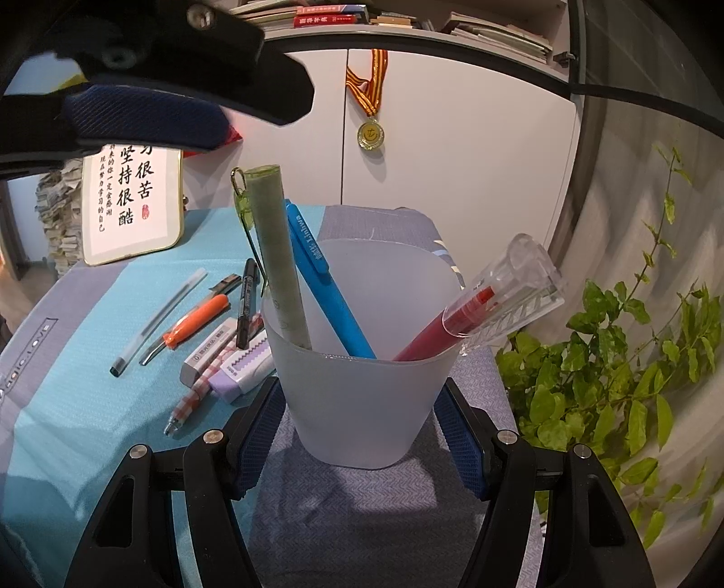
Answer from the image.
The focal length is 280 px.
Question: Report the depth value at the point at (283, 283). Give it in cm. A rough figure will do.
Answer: Around 8 centimetres.

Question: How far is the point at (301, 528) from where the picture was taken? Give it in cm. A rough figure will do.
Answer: Roughly 10 centimetres.

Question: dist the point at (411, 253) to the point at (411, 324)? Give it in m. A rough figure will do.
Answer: That's roughly 0.03 metres.

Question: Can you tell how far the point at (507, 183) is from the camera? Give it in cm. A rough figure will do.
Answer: It's about 51 centimetres away.

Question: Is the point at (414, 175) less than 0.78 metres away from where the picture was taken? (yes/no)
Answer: yes

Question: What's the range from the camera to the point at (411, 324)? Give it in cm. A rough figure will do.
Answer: Its depth is about 13 centimetres.

